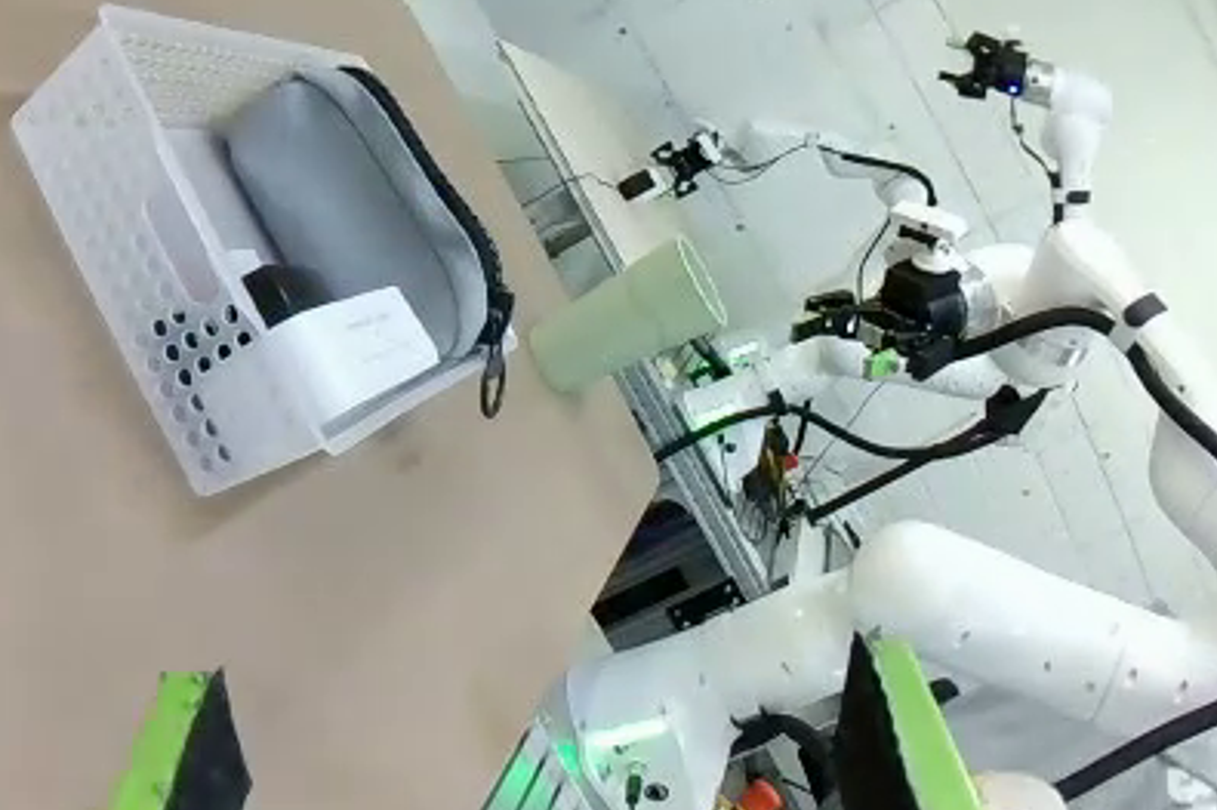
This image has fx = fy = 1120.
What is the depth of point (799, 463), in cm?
278.3
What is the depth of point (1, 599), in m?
0.350
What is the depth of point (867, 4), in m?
3.184
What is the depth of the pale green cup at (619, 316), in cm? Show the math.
Actual size ~ 7.2 cm
Edge pixels: (604, 284), (641, 359)
Apparent size = sqrt((641 - 604)**2 + (359 - 284)**2) = 84 px
Depth = focal length * actual size / apparent size = 1120 * 7.2 / 84 = 96.0 cm
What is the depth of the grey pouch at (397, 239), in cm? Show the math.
Actual size ~ 8.8 cm
Edge pixels: (329, 288), (457, 197)
Apparent size = sqrt((457 - 329)**2 + (288 - 197)**2) = 157 px
Depth = focal length * actual size / apparent size = 1120 * 8.8 / 157 = 62.8 cm
